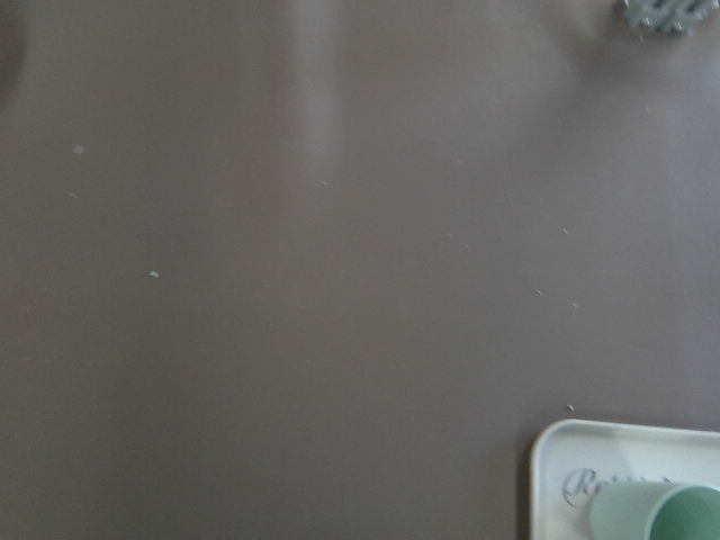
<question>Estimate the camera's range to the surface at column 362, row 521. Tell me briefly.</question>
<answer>It's about 37 cm away.</answer>
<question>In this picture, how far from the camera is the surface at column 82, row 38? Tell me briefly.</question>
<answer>The camera is 43 cm from the surface at column 82, row 38.</answer>
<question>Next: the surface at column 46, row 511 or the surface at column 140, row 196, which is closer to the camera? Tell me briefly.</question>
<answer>The surface at column 46, row 511, I think.</answer>
